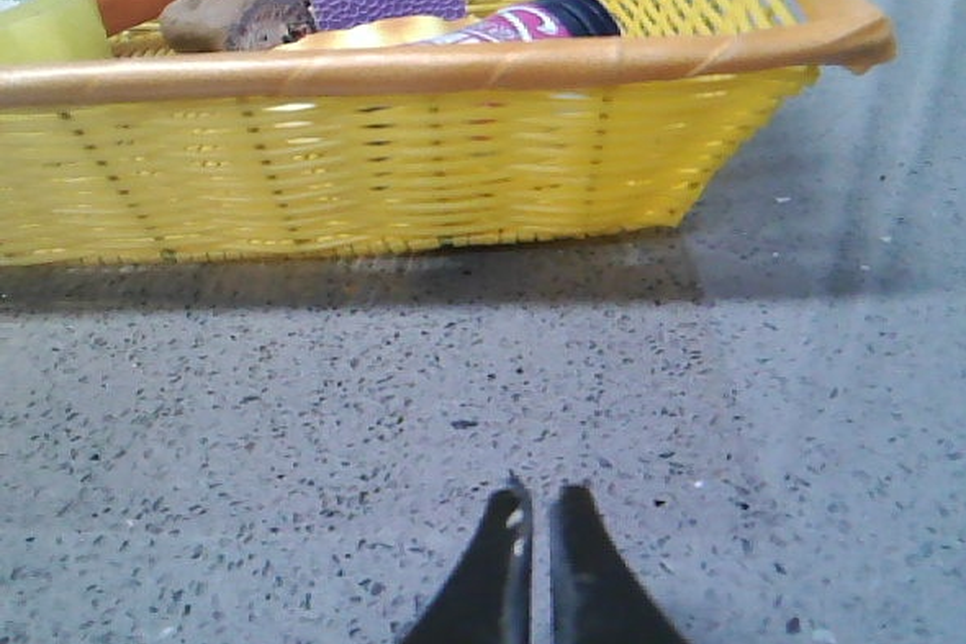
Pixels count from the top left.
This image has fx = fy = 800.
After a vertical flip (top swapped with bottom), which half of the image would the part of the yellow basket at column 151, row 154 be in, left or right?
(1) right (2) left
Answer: 2
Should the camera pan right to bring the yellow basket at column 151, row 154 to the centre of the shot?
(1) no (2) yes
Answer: 1
